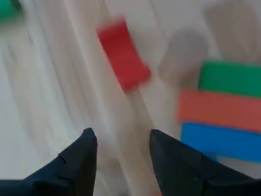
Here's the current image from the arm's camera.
Question: Say whether the wooden cylinder seen at (182, 52) is left of the gripper.
A. Yes
B. No
Answer: B. No

Question: How far past the fingertips, in the pointing direction, is the red arch seen at (122, 54)?
A. 11.5 centimeters
B. 3.6 centimeters
C. 6.4 centimeters
D. 2.0 centimeters
Answer: A. 11.5 centimeters

Question: For the hand to aim right at the wooden cylinder seen at (182, 52), up or down according to its camera?
A. down
B. up
Answer: B. up

Question: would 2 centimeters of forward travel leave the gripper short of the wooden cylinder seen at (182, 52)
A. Yes
B. No
Answer: A. Yes

